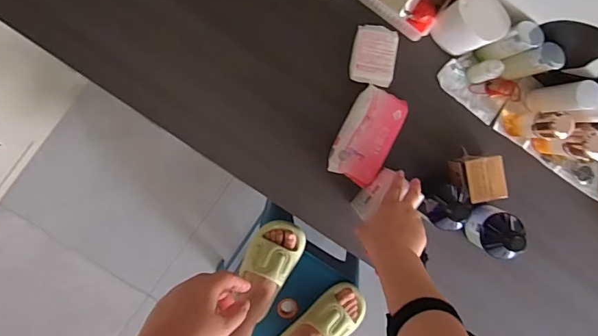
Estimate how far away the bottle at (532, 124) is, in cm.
79.9
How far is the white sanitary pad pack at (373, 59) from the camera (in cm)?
81.4
